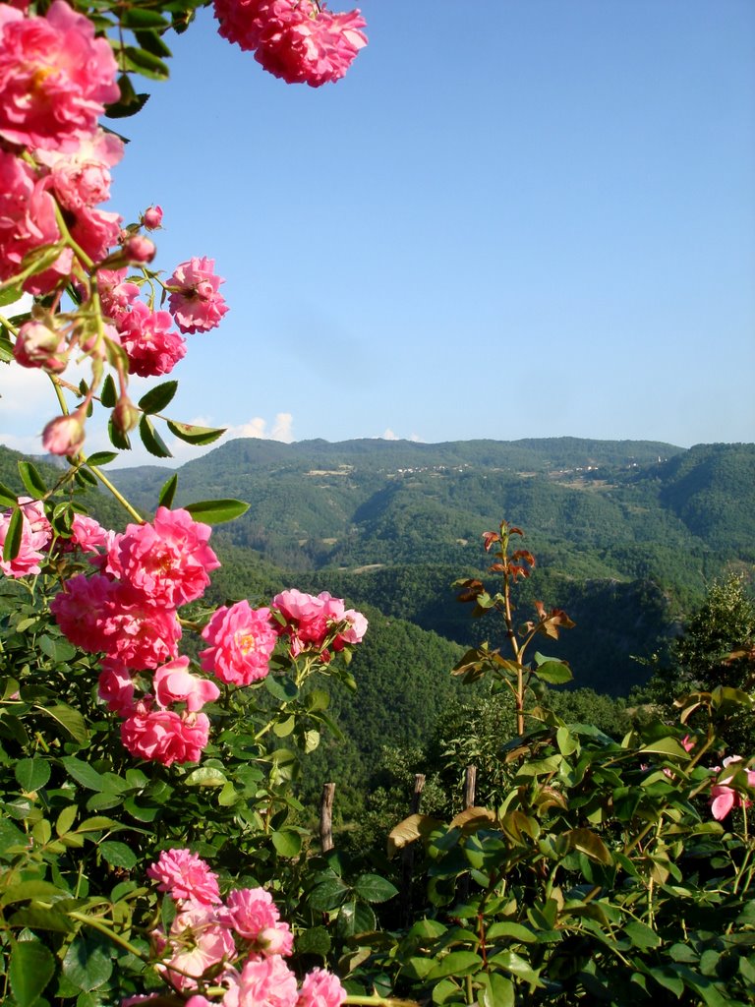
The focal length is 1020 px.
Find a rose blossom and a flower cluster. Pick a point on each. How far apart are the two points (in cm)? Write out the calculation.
Rose blossom: pixel (165, 557), depth ~ 44.6 cm
Flower cluster: pixel (143, 629), depth ~ 46.5 cm
Offset in the image plane ~ 3.7 cm
Depth offset = 46.5 - 44.6 = 1.9 cm
Straight-line distance = sqrt(offset in the image plane**2 + depth offset**2) = sqrt(3.7**2 + 1.9**2) = 4.2 cm
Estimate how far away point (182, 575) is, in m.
0.44
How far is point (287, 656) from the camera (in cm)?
71.7
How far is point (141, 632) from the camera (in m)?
0.47
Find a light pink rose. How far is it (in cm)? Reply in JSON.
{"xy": [165, 736], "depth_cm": 53.5}
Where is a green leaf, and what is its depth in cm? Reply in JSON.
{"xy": [216, 510], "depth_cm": 46.7}
